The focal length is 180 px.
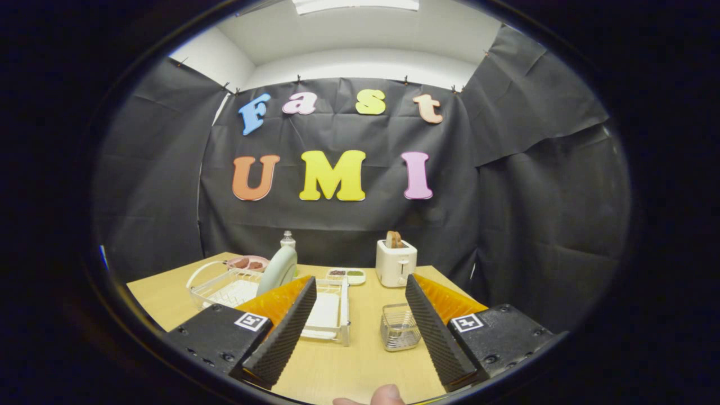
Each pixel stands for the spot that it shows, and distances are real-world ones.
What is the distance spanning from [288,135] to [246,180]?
412mm

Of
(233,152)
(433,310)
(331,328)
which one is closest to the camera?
(433,310)

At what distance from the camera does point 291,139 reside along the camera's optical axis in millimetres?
959

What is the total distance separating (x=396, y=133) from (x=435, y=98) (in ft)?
1.620

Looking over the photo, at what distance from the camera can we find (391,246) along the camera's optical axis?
2.359ft

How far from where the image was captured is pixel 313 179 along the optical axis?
3.161 feet

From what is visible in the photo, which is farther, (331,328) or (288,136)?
(288,136)

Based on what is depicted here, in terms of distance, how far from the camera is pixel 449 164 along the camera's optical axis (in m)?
1.009

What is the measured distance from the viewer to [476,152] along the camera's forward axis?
0.953m

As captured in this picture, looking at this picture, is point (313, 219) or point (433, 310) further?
point (313, 219)

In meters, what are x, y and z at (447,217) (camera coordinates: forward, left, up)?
(0.992, -0.484, -0.077)

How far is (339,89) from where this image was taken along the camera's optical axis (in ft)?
3.169

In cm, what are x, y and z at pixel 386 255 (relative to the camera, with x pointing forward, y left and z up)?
(62.4, -7.4, -20.1)

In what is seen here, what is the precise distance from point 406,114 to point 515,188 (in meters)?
0.825

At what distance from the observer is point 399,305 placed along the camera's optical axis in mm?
338

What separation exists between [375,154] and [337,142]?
0.771 feet

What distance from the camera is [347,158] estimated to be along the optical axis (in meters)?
0.980
